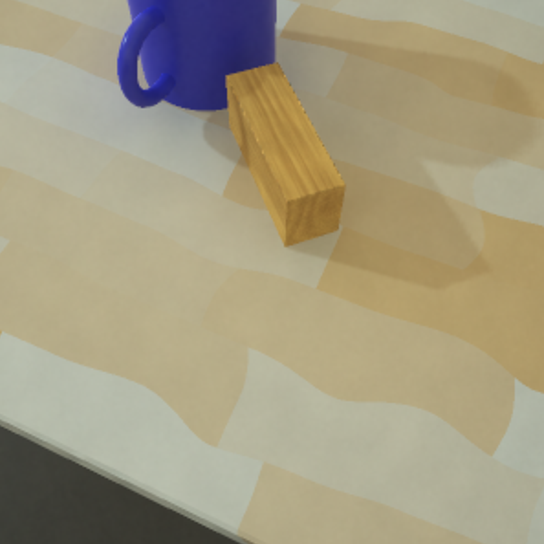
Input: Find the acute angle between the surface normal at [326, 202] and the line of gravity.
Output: 90°
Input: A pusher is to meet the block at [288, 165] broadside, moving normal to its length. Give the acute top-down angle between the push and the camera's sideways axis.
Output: 21°
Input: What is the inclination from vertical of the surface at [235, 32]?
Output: 0°
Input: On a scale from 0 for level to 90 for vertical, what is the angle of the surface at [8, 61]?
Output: 0°
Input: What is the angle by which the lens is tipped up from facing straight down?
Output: 30°
